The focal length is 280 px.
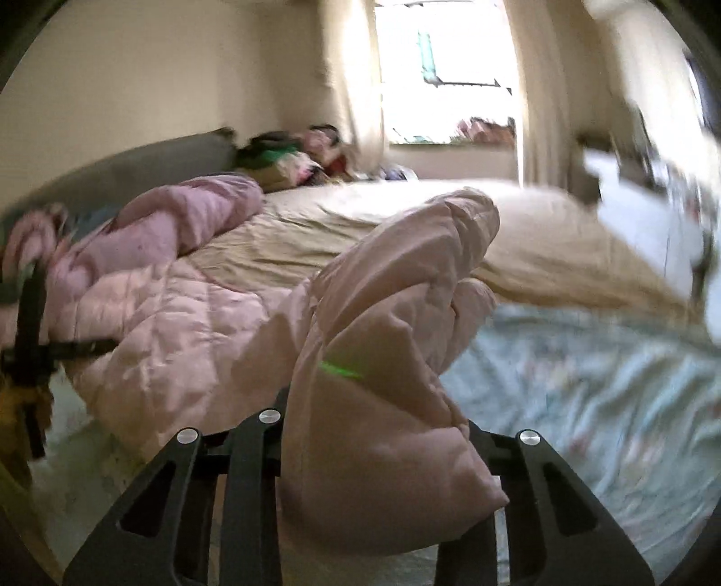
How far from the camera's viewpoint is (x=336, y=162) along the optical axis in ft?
6.988

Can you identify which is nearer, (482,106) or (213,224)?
(213,224)

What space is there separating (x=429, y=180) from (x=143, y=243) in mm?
2388

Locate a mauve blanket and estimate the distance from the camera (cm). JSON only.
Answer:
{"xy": [194, 212], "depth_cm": 85.7}

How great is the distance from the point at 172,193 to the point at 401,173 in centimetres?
191.0

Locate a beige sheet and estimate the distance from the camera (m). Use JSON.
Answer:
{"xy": [361, 217], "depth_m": 0.892}

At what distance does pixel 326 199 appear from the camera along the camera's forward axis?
1.299 meters

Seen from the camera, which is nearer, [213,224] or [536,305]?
[536,305]

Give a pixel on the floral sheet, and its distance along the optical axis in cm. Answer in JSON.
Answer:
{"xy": [585, 383], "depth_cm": 23.3}

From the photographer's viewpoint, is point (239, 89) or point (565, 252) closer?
point (565, 252)

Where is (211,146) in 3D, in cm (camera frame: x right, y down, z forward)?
(-107.5, -109.3, 159.8)

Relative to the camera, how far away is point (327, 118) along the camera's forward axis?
232.0cm

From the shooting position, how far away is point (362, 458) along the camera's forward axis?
0.060 meters

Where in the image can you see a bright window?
(441,66)

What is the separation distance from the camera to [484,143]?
6.799 ft

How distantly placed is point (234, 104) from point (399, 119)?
176.8 cm

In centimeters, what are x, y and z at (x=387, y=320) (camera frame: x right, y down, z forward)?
(0.9, 0.7, 8.2)

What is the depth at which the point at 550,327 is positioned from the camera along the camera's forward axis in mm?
324

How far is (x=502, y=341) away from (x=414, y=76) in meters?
3.309

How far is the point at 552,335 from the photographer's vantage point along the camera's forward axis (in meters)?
0.311

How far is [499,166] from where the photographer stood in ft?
6.967
